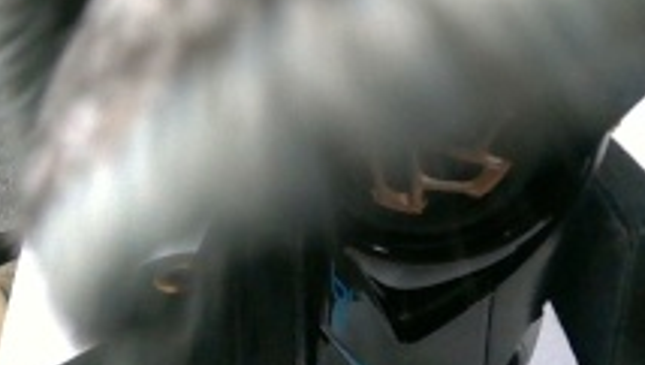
1. Depth to the surface at [46, 348], please. Report lengths in inches. No need to be exact. Just the number.
8
2. Which sits closer to the camera, the surface at [22, 309] or the surface at [598, 248], in this frame?
surface at [598, 248]
3. Say the depth of the surface at [441, 230]. Report lengths in inches. No need to be exact. Just the number.
3
4. Range to the surface at [197, 276] in inches? No need to be exact. Just the number.
3
5. Report the depth value at the surface at [402, 279]. Report lengths in inches. No need to be exact. Just the number.
3
